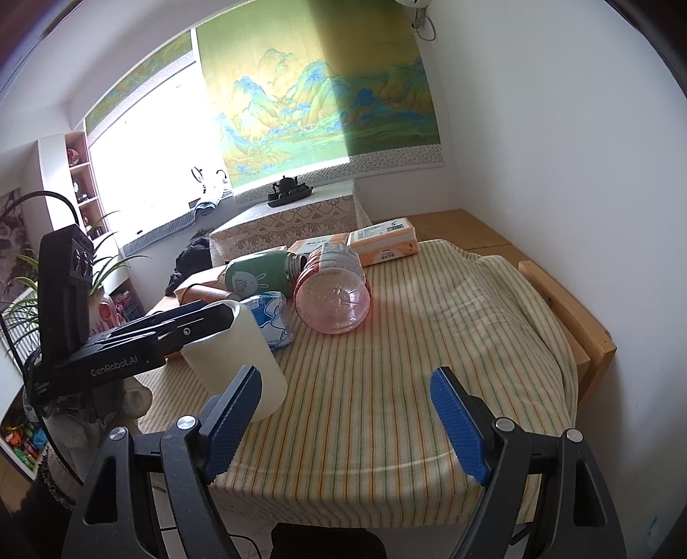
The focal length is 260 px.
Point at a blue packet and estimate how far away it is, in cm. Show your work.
Position in the image: (268, 307)
Edge pixels: (259, 294), (289, 342)
Size in pixels = √((289 - 259)² + (342 - 294)²) = 57 px
Physical size ≈ 6.2 cm
Depth = focal length × physical size / size in pixels = 260 × 6.2 / 57 = 28.3 cm
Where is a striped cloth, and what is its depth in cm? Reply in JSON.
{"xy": [356, 449], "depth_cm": 17.7}
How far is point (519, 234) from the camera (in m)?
1.007
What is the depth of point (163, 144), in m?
1.576
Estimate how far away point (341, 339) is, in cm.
29.5
